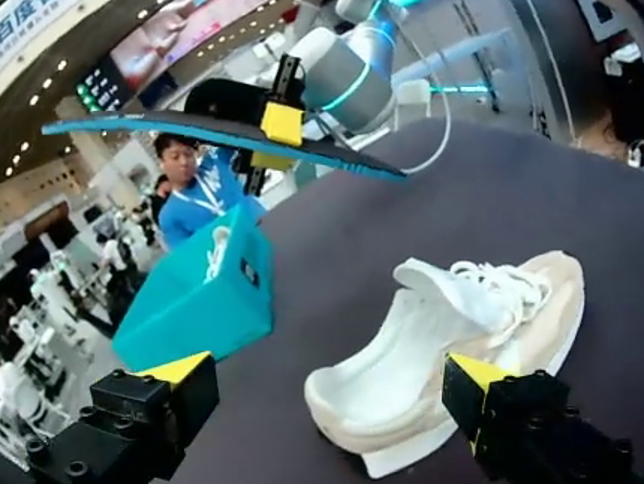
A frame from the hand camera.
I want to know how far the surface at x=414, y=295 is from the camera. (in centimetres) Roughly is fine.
Around 25 centimetres

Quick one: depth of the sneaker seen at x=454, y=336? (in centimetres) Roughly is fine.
Around 20 centimetres

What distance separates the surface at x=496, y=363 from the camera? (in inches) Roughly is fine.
Around 8 inches

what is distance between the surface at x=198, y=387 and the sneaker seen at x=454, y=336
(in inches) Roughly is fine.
Around 7 inches

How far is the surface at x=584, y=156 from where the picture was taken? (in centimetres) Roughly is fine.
Around 39 centimetres

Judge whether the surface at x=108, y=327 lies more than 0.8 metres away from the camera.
Yes

